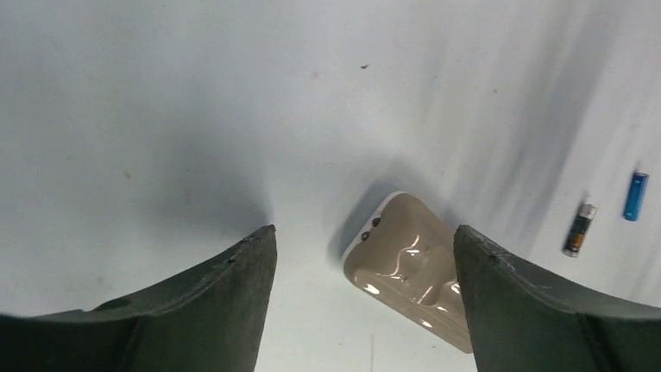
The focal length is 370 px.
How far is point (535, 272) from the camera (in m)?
0.10
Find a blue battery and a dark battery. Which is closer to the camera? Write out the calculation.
Blue battery: at (636, 196), depth ≈ 31.8 cm
Dark battery: at (581, 228), depth ≈ 28.5 cm
Comparison: 28.5 < 31.8
Closer to the camera: dark battery
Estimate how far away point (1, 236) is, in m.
0.11
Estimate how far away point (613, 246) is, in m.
0.34
